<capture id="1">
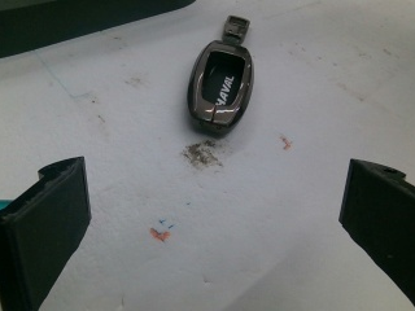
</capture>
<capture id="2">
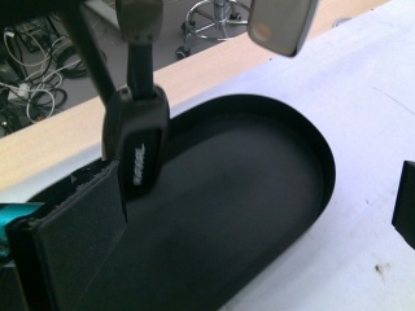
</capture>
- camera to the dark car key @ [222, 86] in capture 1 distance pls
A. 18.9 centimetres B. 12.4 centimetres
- A
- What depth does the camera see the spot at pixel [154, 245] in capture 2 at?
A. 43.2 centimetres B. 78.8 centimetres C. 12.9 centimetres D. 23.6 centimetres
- D
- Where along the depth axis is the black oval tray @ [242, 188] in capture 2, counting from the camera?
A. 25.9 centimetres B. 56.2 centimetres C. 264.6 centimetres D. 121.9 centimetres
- A
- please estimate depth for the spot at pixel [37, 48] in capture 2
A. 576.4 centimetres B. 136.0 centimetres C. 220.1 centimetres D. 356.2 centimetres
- B
